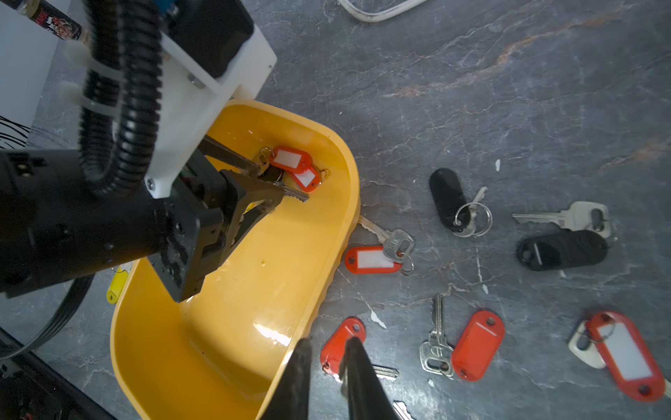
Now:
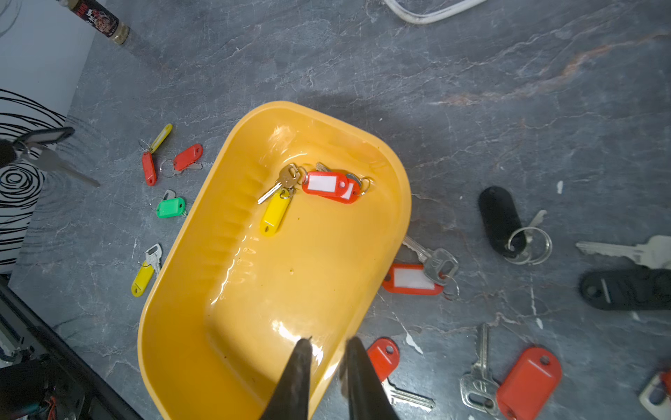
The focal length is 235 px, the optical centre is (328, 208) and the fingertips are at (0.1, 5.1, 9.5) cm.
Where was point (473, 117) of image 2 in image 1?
[422, 106]
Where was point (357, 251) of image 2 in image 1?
[320, 238]
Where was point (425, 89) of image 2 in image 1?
[379, 83]
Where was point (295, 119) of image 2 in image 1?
[254, 115]
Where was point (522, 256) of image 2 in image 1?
[468, 229]
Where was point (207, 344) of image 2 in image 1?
[184, 342]
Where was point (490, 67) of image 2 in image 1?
[435, 60]
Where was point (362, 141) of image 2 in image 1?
[315, 132]
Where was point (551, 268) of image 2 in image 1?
[493, 239]
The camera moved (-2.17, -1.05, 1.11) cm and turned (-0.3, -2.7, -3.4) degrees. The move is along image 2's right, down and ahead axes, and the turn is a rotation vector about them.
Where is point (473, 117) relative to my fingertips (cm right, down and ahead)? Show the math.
In image 1: (422, 106)
Lens distortion: small
Corrected for the turn = (422, 106) rotated by (0.3, 2.7, 3.4) degrees = (441, 109)
Disparity in x = 441 - 473 = -32 px
Pixels from centre = 441 - 328 = 113 px
Depth = (focal length * move right - pixels from centre * move ahead) / disparity = (235 * (-2.17) - 113 * 1.11) / (-32) = (-509.95 - 125.43) / (-32) = -635.38 / (-32) = 19.9 cm
Right of the camera ~ 12.4 cm
Down from the camera ~ -7.2 cm
From the fingertips = (right, down, depth) - fingertips = (12.4, -7.2, 19.9) - (0.1, 5.1, 9.5) = (12.3, -12.3, 10.4) cm
Between the fingers? no
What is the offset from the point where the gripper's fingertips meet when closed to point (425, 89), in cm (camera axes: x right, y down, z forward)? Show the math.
In image 1: (379, 83)
Lens distortion: small
Corrected for the turn = (379, 83) rotated by (0.3, 2.7, 3.4) degrees = (398, 84)
Disparity in x = 398 - 425 = -27 px
Pixels from centre = 398 - 328 = 70 px
Depth = (focal length * move right - pixels from centre * move ahead) / disparity = (235 * (-2.17) - 70 * 1.11) / (-27) = (-509.95 - 77.7) / (-27) = -587.65 / (-27) = 21.8 cm
Right of the camera ~ 9.1 cm
Down from the camera ~ -10.3 cm
From the fingertips = (right, down, depth) - fingertips = (9.1, -10.3, 21.8) - (0.1, 5.1, 9.5) = (9.0, -15.4, 12.3) cm
Between the fingers? no
